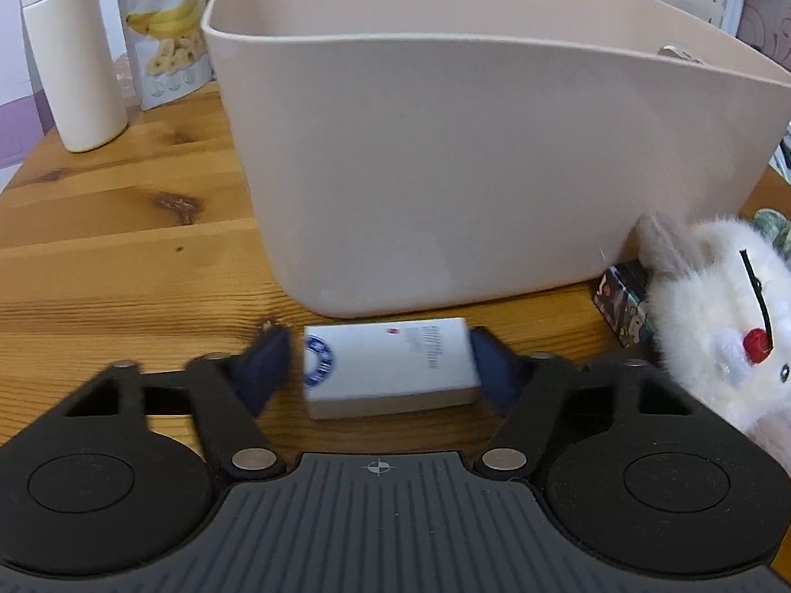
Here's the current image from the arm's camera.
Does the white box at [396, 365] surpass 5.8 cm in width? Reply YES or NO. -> NO.
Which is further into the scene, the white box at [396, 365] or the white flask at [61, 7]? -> Probably the white flask.
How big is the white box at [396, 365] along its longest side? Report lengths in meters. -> It's 0.055 m long.
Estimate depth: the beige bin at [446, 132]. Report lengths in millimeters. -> Estimated at 105 mm.
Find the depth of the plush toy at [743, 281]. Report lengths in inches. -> Approximately 3.7 in.
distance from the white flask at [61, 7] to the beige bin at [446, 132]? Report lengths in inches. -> Close to 11.7 in.
